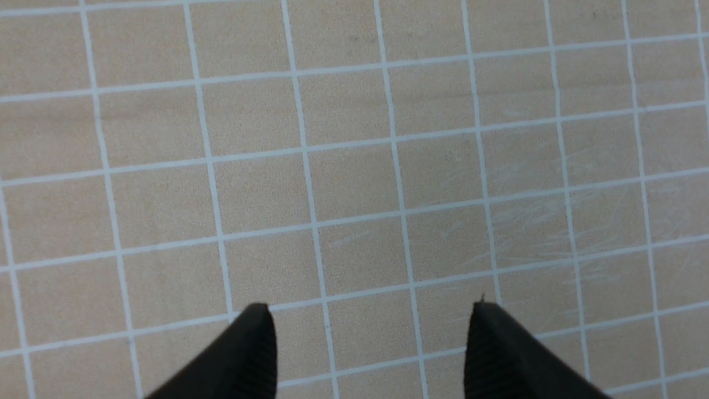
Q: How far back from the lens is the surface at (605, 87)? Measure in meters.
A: 0.319 m
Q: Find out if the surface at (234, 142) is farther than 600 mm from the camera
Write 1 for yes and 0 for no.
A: 0
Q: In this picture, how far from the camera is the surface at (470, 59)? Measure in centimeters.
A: 30.5 cm
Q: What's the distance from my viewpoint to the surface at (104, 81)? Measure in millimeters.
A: 273 mm
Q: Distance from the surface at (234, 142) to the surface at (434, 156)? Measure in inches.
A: 4.1 in
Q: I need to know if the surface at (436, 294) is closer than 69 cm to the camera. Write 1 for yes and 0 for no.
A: 1
